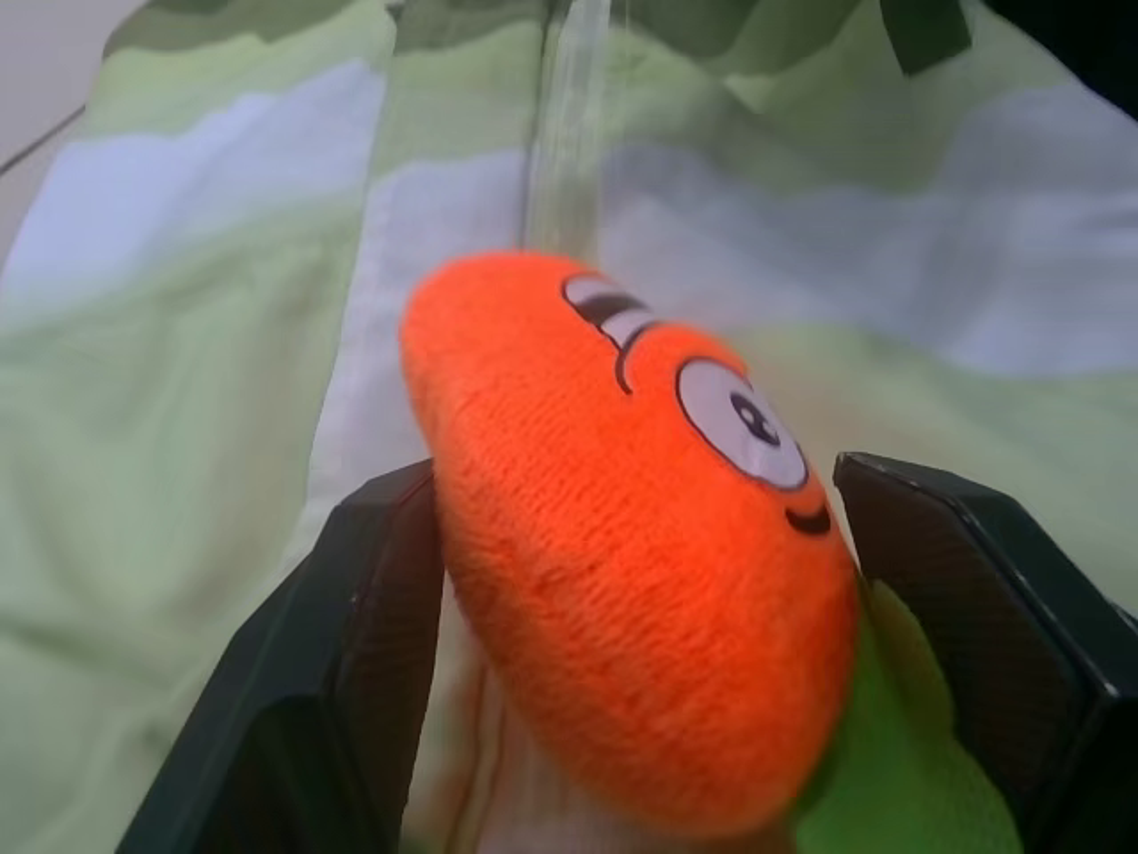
Q: Width across the small orange plush toy at (649,564), please. (Unit: centimetres) Leave out the unit.
A: 5.0
Q: Tell me the actual length of the small orange plush toy at (649,564). (Unit: centimetres) Leave out the unit.
A: 8.7
